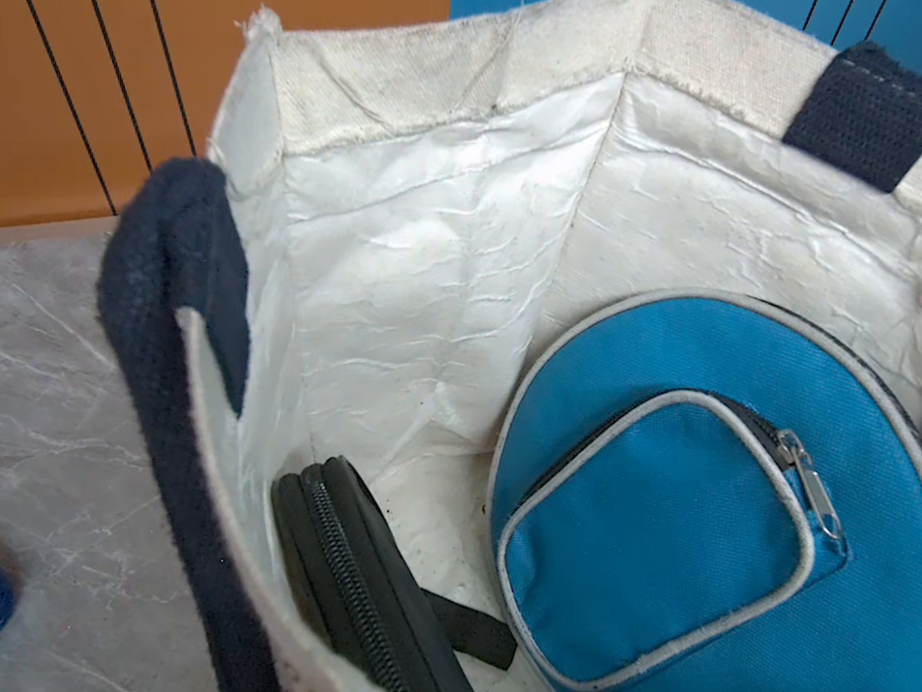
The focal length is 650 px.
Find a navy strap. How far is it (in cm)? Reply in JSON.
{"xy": [869, 118], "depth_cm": 20.2}
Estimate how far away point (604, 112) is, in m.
0.23
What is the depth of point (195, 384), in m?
0.10
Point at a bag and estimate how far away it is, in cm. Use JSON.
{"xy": [449, 183], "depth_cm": 21.5}
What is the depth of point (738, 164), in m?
0.23
